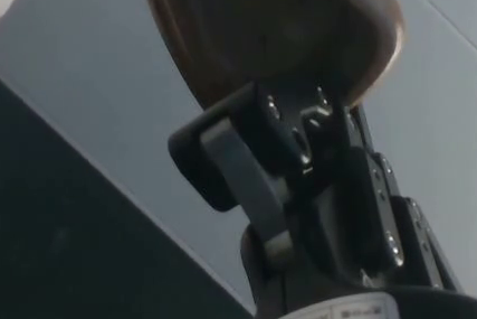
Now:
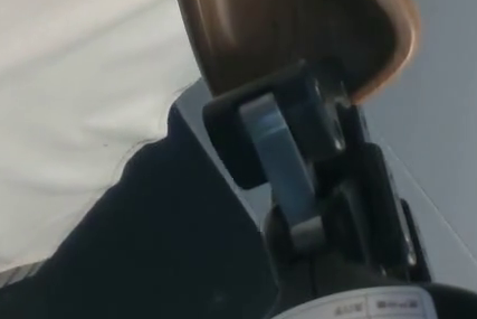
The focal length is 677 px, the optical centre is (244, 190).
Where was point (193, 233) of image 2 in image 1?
[20, 176]
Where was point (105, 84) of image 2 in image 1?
out of view
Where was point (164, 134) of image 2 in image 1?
out of view
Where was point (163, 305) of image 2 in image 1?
[6, 254]
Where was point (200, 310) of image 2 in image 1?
[46, 251]
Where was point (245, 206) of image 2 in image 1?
[68, 138]
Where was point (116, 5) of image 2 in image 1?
out of view
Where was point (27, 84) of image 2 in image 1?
out of view
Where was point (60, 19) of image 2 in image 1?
out of view
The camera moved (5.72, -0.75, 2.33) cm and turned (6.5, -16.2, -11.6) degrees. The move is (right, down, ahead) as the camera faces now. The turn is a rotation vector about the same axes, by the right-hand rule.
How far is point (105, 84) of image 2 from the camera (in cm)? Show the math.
Match in image 1: out of view, so can't triangulate
Estimated depth: about 74.7 cm
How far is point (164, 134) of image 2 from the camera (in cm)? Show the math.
Match in image 1: out of view, so can't triangulate
Estimated depth: about 98.1 cm
